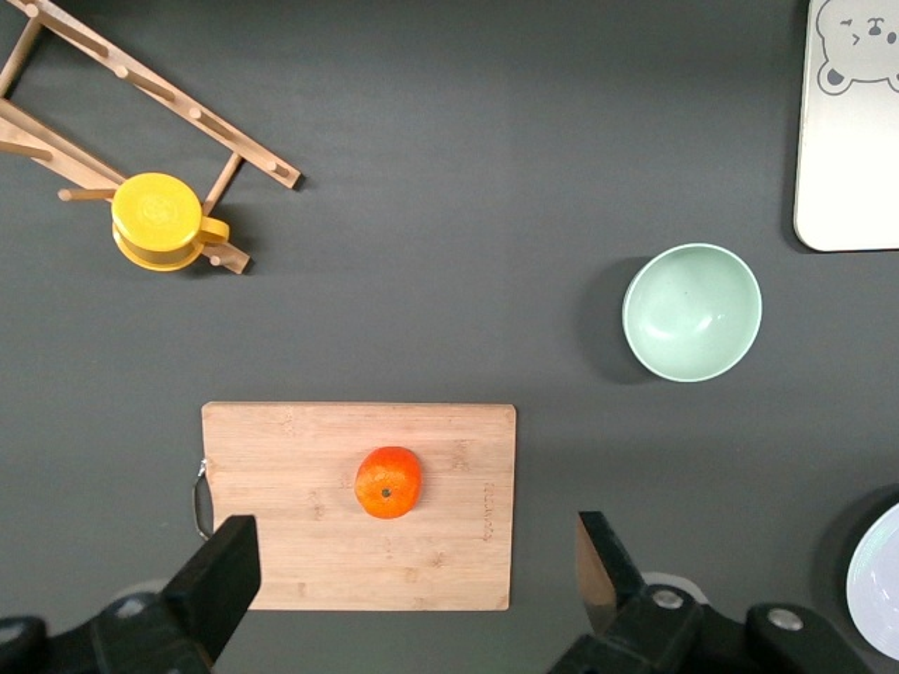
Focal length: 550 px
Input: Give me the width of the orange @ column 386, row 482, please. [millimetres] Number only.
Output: 67
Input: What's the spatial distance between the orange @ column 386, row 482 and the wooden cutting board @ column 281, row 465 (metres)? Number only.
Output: 0.133
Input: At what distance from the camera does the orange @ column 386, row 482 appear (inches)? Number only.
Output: 20.8
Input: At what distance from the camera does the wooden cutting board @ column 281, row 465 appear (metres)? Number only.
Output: 0.586
